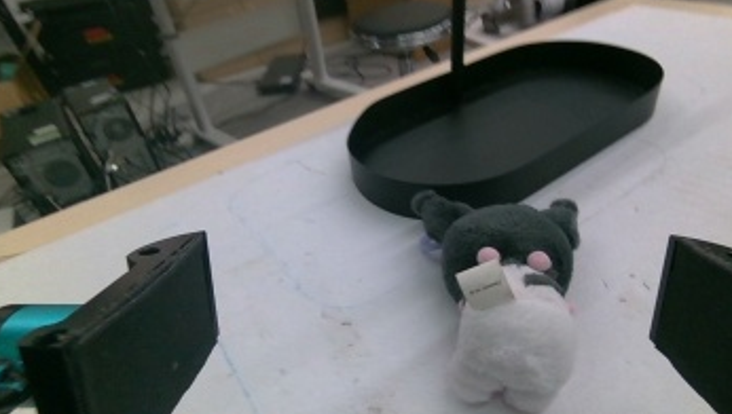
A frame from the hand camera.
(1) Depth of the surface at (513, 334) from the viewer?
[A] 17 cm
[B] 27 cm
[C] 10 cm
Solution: [A] 17 cm
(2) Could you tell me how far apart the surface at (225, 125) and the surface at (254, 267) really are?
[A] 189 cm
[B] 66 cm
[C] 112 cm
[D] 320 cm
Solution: [A] 189 cm
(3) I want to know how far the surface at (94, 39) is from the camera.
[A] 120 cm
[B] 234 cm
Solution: [B] 234 cm
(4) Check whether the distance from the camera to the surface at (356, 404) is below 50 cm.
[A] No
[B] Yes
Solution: [B] Yes
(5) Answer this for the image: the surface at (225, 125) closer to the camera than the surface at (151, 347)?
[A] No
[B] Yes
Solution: [A] No
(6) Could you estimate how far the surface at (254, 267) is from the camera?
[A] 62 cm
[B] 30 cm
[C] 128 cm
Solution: [B] 30 cm
